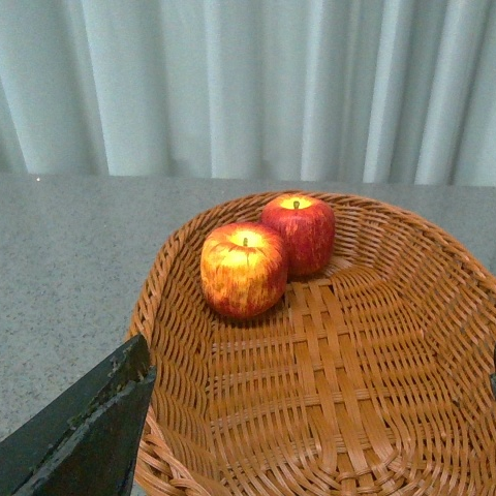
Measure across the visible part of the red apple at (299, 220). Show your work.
Real size ≈ 7.3 cm
Edge pixels: (285, 195), (324, 265)
Size in the image = √((324 - 285)² + (265 - 195)²) = 80 px
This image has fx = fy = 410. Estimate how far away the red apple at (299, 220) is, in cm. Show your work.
Distance = focal length · real size / size in the image = 410 · 7.3 / 80 = 37.4 cm
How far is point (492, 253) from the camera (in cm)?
46.1
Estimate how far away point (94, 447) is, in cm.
7.3
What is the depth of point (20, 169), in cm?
70.3
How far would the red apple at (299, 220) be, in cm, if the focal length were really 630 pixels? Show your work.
Distance = focal length · real size / size in the image = 630 · 7.3 / 80 = 57.5 cm
